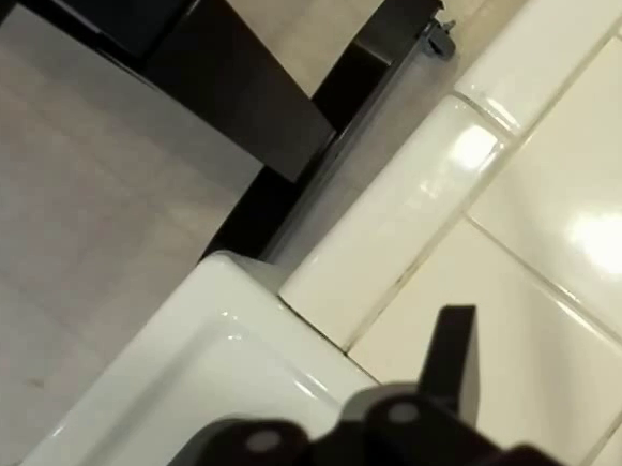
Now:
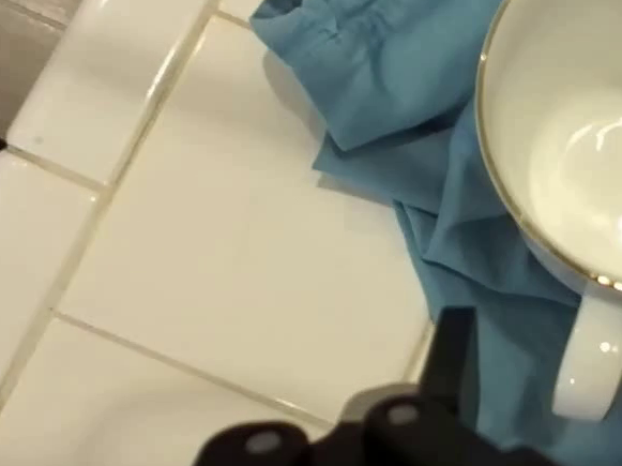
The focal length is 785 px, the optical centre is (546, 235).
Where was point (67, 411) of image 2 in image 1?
[456, 286]
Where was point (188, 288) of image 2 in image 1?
[554, 223]
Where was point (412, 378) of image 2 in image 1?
out of view
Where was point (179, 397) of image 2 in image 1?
[530, 297]
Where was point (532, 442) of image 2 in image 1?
out of view
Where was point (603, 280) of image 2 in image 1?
out of view
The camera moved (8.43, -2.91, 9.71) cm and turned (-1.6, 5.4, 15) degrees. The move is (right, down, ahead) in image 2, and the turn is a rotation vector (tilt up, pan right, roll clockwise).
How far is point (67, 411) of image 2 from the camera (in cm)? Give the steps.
Same point in image 1: (456, 286)
Lens distortion: small
With the camera's turn undone = (456, 286) rotated by (1.6, -5.4, -15) degrees = (395, 296)
Shift in x = 395 − 67 = 328 px
Pixels from centre = 395 − 546 = -151 px
Depth = (focal length × move right − pixels from centre × move ahead) ÷ shift = (785 × 8.43 − (-151) × 9.71) ÷ 328 = (6617.55 − (-1466.21)) ÷ 328 = 8083.76 ÷ 328 = 24.6 cm
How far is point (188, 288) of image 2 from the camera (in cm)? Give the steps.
Same point in image 1: (554, 223)
Lens distortion: small
With the camera's turn undone = (554, 223) rotated by (1.6, -5.4, -15) degrees = (474, 209)
Shift in x = 474 − 188 = 286 px
Pixels from centre = 474 − 546 = -72 px
Depth = (focal length × move right − pixels from centre × move ahead) ÷ shift = (785 × 8.43 − (-72) × 9.71) ÷ 286 = (6617.55 − (-699.12)) ÷ 286 = 7316.67 ÷ 286 = 25.6 cm
